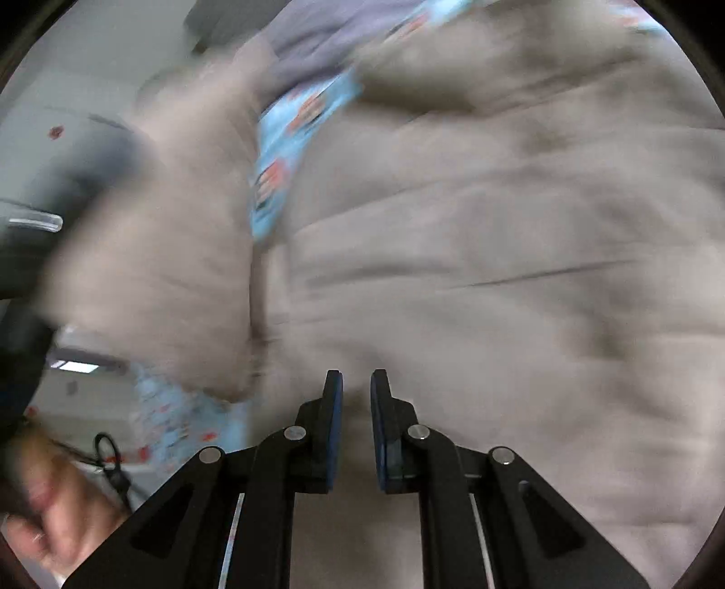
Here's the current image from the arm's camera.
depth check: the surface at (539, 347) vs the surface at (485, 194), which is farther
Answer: Farther: the surface at (485, 194)
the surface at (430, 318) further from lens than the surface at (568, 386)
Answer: Yes
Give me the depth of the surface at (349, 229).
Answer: It's about 167 mm away.
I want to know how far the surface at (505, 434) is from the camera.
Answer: Depth: 97 mm.
